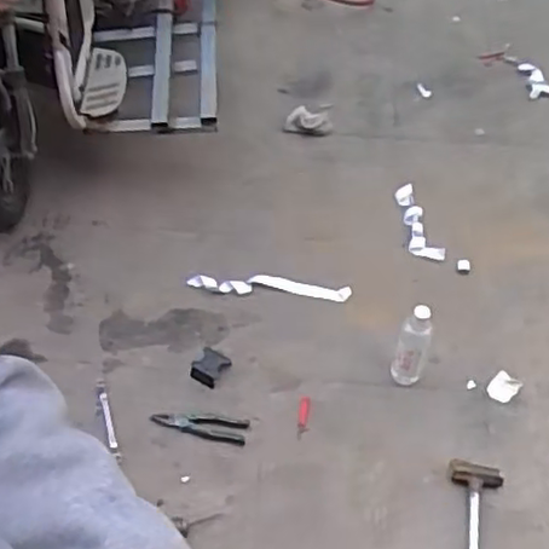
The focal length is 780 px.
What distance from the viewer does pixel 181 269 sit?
1726 mm

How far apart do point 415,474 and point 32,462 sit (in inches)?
46.76

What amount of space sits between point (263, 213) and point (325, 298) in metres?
0.239

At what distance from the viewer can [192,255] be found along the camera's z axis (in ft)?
5.704

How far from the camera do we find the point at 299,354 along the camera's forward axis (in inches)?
63.54

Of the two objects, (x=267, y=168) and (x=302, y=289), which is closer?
(x=302, y=289)

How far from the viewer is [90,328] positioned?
5.472 ft

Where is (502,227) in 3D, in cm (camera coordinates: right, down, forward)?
(52.2, -10.7, 179.4)

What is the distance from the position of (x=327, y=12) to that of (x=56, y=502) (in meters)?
2.062

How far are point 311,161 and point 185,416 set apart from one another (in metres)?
0.726

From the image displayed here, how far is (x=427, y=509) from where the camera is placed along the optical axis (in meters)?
1.428

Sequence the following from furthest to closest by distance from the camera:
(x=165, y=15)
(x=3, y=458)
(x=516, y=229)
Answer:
(x=165, y=15), (x=516, y=229), (x=3, y=458)

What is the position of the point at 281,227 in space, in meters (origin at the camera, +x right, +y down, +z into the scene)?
(0.015, -0.104, 1.750)

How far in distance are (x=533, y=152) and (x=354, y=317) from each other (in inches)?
26.38

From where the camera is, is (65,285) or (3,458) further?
(65,285)

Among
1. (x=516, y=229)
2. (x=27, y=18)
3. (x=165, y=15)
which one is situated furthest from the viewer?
(x=165, y=15)

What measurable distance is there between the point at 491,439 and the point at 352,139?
81.3 cm

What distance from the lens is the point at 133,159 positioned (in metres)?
1.788

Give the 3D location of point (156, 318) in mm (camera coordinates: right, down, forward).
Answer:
(-252, 94, 1678)

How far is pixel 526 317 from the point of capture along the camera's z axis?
1.675 meters

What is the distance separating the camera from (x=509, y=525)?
1406mm

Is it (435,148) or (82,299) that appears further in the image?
(435,148)

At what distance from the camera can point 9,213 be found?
5.780 feet
